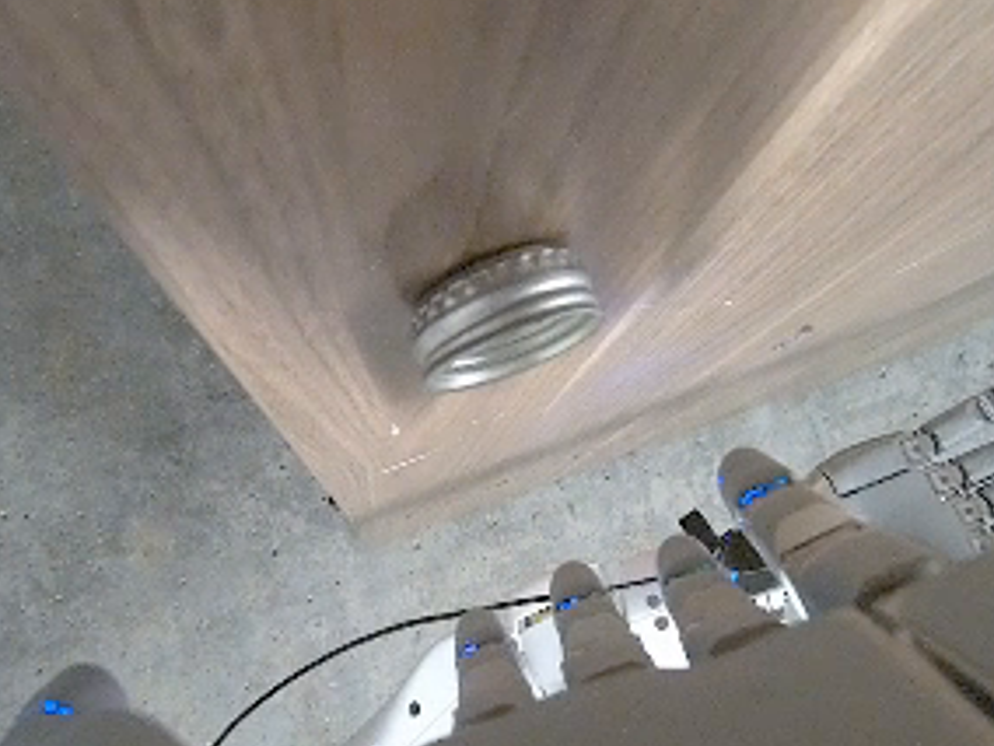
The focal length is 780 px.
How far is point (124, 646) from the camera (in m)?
0.87
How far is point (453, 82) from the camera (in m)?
0.09
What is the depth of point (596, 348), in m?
0.27
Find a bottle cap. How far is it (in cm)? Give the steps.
Position in the image: (505, 320)
Endpoints: (414, 348), (589, 278)
Apparent span = sqrt((589 - 414)^2 + (348 - 278)^2) = 188 px
Real span: about 3.5 cm
Distance = focal length * real span / apparent span = 780 * 3.5 / 188 = 14.5 cm
